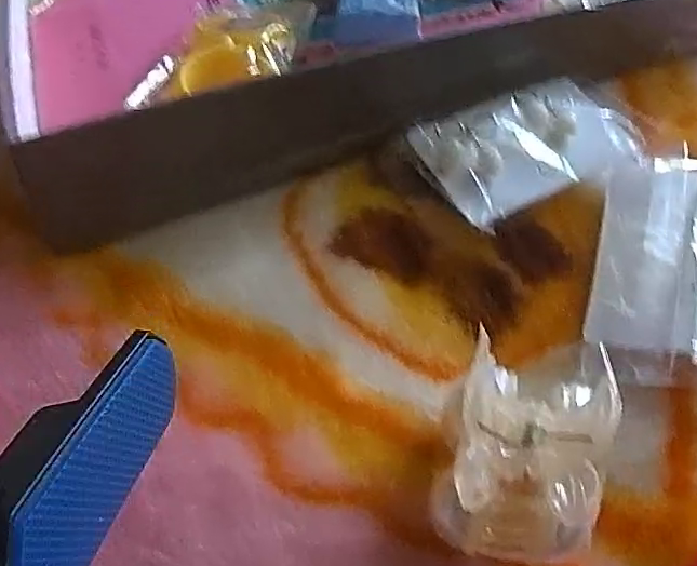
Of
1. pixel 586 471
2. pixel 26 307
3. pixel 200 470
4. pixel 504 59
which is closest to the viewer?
pixel 586 471

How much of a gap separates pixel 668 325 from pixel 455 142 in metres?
0.080

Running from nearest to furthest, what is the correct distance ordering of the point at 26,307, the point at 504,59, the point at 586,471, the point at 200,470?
the point at 586,471 → the point at 200,470 → the point at 26,307 → the point at 504,59

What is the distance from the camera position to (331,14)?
0.251 m

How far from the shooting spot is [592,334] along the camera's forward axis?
6.43 inches

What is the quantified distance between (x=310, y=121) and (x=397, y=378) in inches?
2.99

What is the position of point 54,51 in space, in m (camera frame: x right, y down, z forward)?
(-0.126, -0.090, 0.247)

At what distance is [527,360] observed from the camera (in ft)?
0.542

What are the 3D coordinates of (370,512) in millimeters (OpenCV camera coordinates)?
(4, 51, 140)

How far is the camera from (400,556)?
0.441ft

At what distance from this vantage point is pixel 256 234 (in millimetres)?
184

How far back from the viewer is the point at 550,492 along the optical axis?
0.121m

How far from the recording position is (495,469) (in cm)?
12.5

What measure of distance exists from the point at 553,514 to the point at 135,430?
77 millimetres

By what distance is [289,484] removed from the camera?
14.3cm

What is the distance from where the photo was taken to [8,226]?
18.5 cm

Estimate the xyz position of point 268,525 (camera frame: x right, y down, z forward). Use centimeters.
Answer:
(-1.8, 5.3, 13.7)

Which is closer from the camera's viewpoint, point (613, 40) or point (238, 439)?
point (238, 439)

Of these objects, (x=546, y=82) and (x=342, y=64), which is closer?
(x=342, y=64)

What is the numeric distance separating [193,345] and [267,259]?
0.032 meters

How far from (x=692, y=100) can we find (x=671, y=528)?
0.174m
